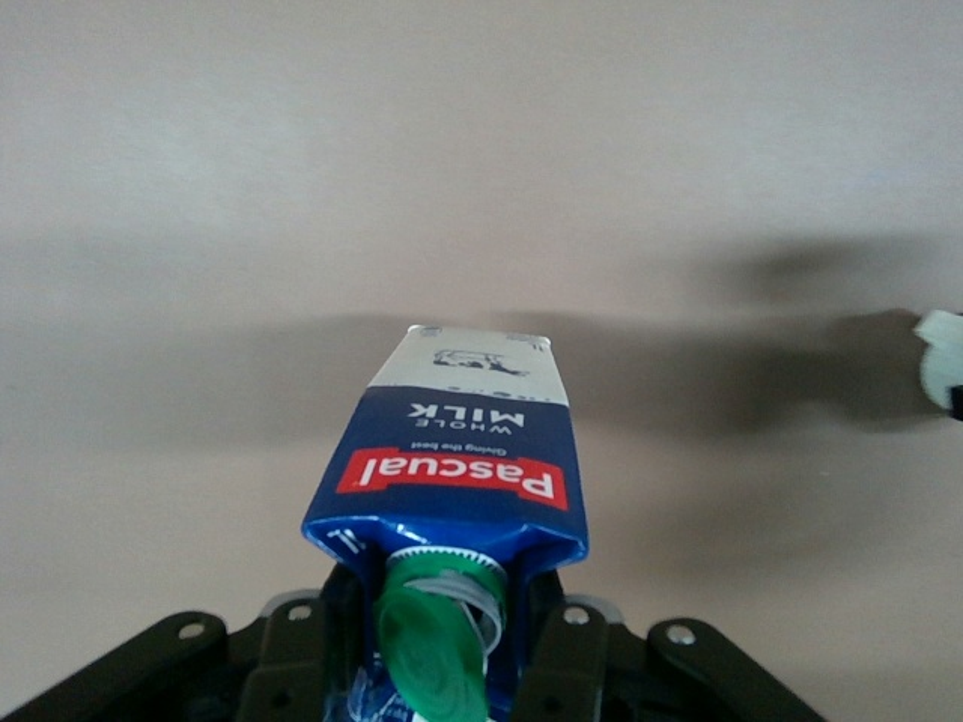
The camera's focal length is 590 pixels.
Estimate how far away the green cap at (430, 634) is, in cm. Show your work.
True span ≈ 2.3 cm
Edges: (377, 629), (481, 640)
Span in the image = √((481 − 377)² + (640 − 629)²) = 105 px
Depth = focal length × true span / span in the image = 590 × 2.3 / 105 = 12.9 cm
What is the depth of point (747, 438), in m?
0.439
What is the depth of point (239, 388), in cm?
43.5
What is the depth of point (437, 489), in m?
0.146
